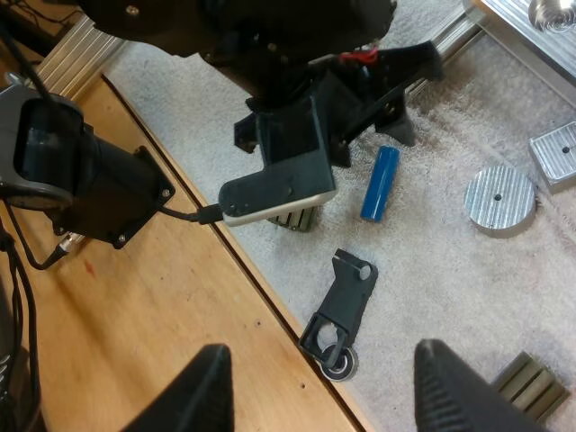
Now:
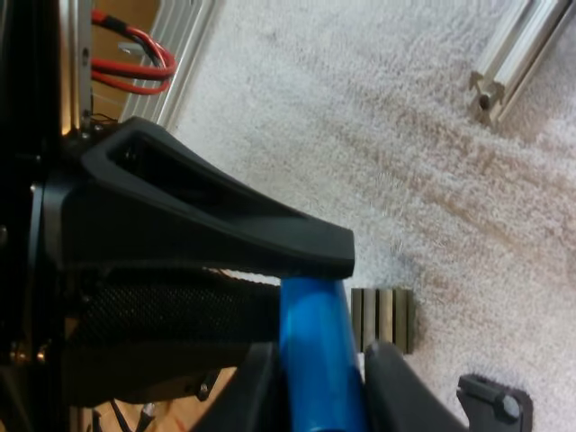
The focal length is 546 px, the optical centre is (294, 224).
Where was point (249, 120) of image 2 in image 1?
hidden
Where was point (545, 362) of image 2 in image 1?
[393, 249]
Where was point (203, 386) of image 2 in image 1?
[121, 237]
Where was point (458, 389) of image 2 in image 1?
[334, 257]
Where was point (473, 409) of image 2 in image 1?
[341, 269]
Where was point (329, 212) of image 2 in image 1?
hidden
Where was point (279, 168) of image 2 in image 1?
hidden
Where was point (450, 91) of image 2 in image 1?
hidden
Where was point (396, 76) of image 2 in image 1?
hidden
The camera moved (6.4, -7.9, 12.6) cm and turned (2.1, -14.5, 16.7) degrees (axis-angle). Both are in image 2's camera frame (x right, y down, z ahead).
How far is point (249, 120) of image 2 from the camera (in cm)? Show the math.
Same point in image 1: hidden, so can't triangulate
Depth by eye ≈ 49.5 cm
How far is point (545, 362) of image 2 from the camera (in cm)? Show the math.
Same point in image 1: (393, 249)
Lens distortion: small
Without the rotation = (393, 249) rotated by (-2.1, 14.5, -16.7) degrees = (551, 219)
Disparity in y = 219 - 362 = -143 px
Pixels from centre = 219 - 224 = -5 px
Depth = (focal length * move down - pixels from centre * move ahead) / disparity = (546 * (-7.9) - (-5) * 12.6) / (-143) = (-4313.4 - (-63)) / (-143) = -4250.4 / (-143) = 29.7 cm
